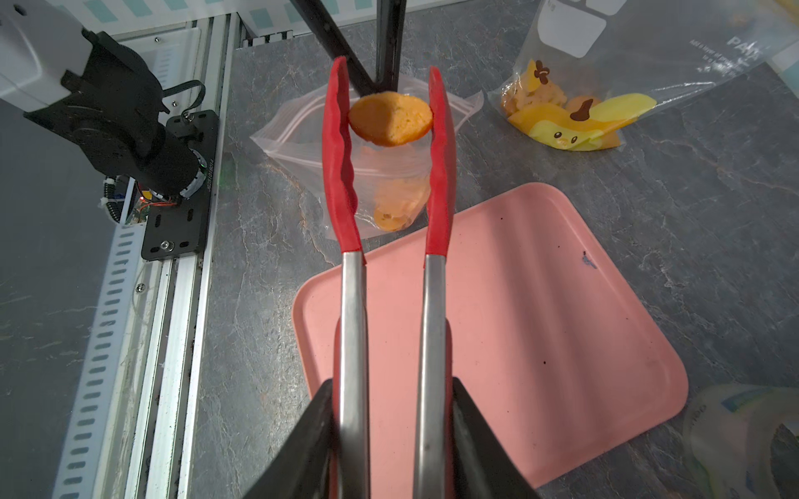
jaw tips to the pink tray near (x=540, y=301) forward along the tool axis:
0.156 m
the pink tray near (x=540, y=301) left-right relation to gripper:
right
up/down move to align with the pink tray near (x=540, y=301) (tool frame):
0.081 m down
